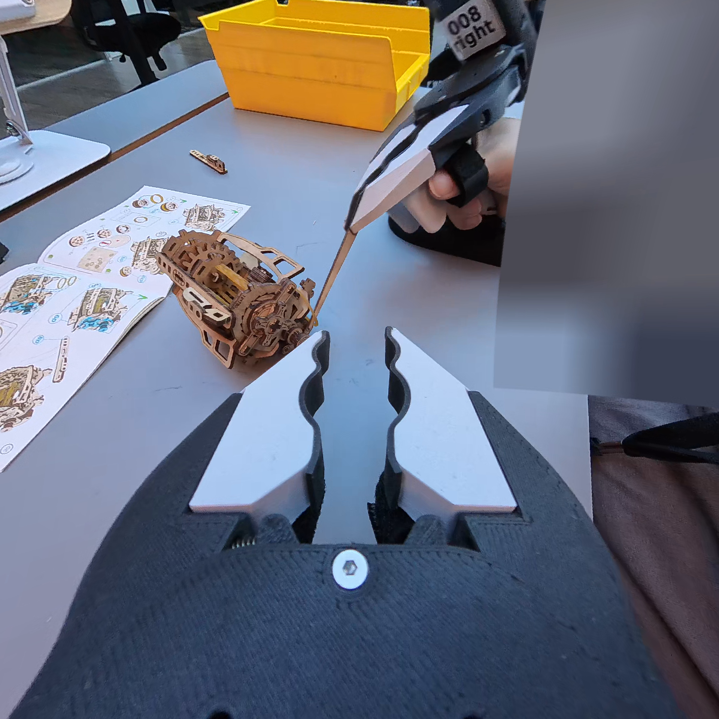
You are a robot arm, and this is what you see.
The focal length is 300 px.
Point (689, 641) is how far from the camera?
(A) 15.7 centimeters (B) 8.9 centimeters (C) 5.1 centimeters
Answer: A
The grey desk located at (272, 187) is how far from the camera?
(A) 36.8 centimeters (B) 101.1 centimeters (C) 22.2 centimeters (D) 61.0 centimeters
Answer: A
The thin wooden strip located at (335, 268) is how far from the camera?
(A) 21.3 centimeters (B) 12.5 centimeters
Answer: A
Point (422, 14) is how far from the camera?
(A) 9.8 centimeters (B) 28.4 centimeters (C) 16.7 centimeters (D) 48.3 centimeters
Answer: D
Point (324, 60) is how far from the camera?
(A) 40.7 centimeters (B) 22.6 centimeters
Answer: A
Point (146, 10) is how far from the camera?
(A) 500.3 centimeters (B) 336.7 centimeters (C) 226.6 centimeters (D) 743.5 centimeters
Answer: C
